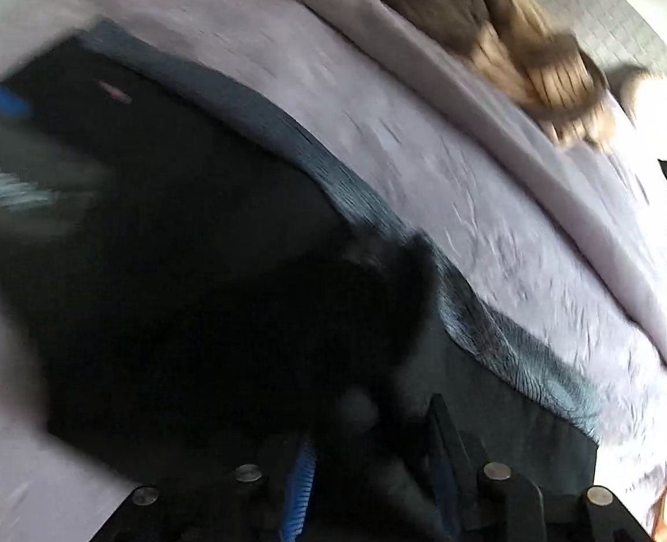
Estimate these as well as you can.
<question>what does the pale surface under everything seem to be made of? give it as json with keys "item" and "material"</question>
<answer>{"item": "pale grey-purple cover", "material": "soft fabric"}</answer>
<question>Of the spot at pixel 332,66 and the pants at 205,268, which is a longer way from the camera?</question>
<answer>The spot at pixel 332,66</answer>
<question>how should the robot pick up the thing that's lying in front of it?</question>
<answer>pinch a fold near the greyish edge band and lift slowly so it doesn't bunch up or drag the cover underneath.</answer>
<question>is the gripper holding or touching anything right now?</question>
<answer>its fingers are right at some bunched-up black cloth and look to be touching it, but it's too dark to tell if they've got a firm grip.</answer>
